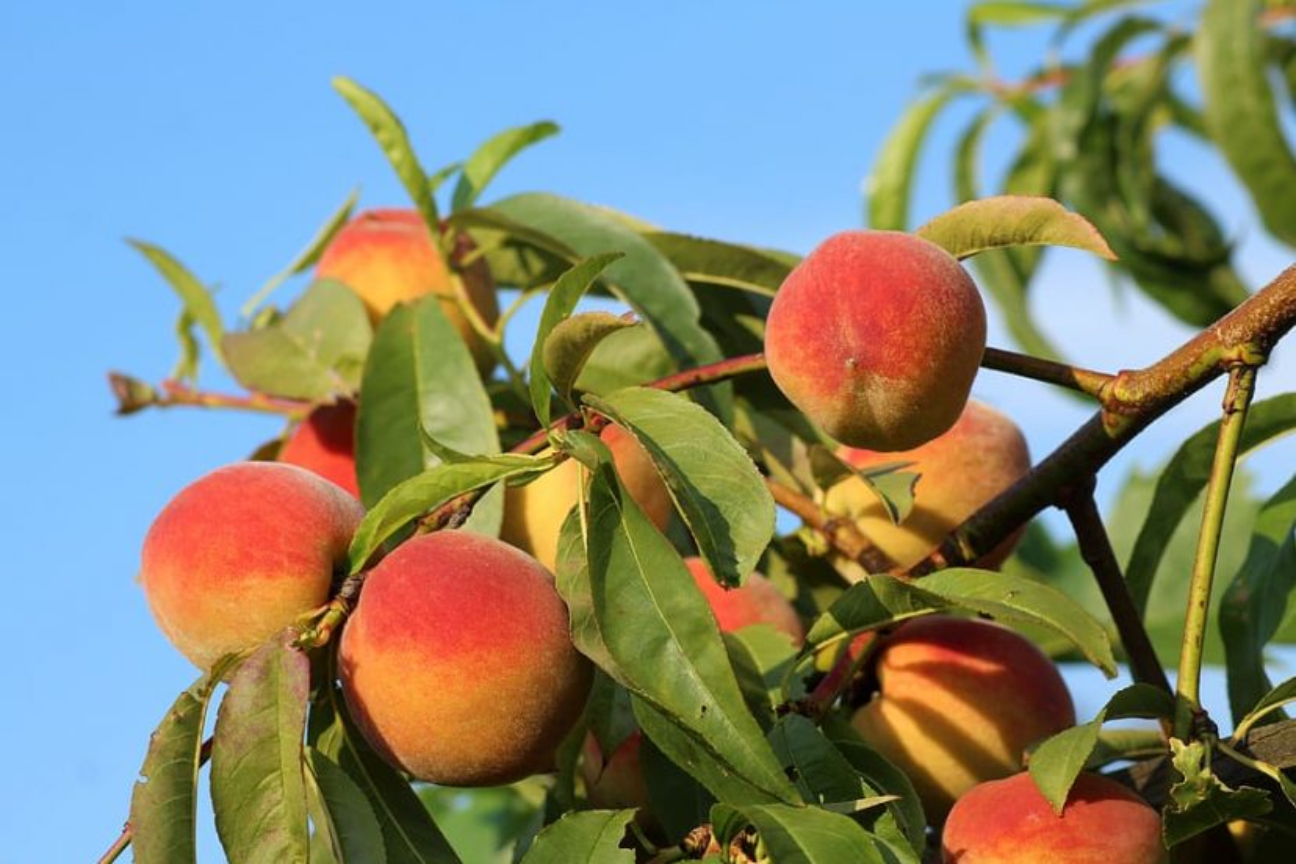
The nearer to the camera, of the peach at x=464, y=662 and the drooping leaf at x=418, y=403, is the peach.
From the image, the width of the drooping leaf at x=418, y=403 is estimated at 4.2 centimeters.
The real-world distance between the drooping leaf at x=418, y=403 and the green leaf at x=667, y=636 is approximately 23.8 centimeters.
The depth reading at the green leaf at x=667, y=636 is 65.2 centimeters.
